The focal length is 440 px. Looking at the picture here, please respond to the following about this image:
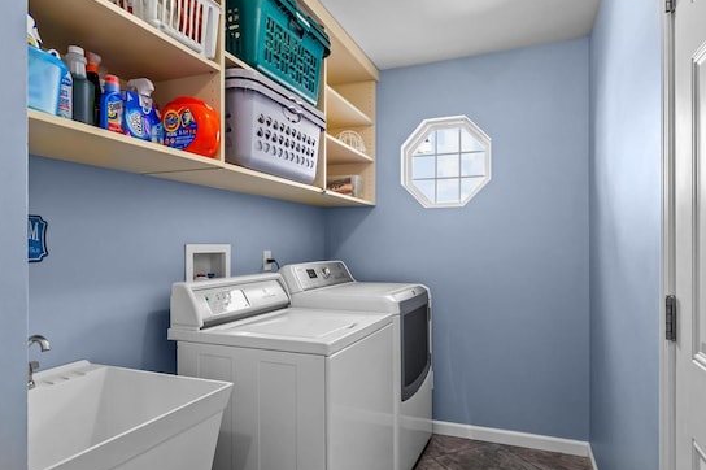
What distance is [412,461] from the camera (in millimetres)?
2371

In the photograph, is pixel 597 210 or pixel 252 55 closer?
pixel 252 55

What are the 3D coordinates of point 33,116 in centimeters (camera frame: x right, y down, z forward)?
(-69, -25, 98)

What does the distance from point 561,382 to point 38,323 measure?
262 cm

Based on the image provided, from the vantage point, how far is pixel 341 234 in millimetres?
3180

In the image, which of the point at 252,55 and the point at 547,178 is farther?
the point at 547,178

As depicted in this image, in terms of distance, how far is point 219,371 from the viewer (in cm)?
163

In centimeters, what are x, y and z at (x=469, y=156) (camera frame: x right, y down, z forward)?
(78, -52, 294)

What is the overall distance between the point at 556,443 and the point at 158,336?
2.33 m

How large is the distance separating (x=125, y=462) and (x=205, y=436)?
257 mm

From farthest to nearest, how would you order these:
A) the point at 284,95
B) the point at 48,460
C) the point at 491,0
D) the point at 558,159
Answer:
1. the point at 558,159
2. the point at 491,0
3. the point at 284,95
4. the point at 48,460

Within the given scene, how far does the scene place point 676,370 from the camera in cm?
106

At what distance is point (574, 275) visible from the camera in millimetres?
2610

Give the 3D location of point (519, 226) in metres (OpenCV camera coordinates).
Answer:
(1.04, -0.05, 2.73)

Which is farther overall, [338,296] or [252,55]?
[338,296]

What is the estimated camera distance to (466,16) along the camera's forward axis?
235 centimetres

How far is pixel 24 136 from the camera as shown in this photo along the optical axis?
55 cm

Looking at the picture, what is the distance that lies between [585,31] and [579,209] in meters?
1.01

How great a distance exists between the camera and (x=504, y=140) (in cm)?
278

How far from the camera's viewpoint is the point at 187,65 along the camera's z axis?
1.51 metres

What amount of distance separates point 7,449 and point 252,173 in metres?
1.30

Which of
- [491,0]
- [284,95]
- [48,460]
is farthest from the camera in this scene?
[491,0]

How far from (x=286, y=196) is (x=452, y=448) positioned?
182cm
